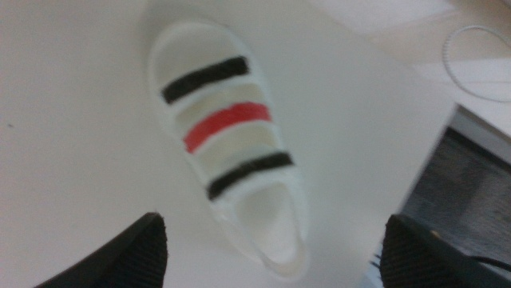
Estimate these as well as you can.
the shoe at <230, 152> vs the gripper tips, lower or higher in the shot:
Higher.
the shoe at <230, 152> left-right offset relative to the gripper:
Left: 0.7 inches.
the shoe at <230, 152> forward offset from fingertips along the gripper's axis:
2.4 inches.
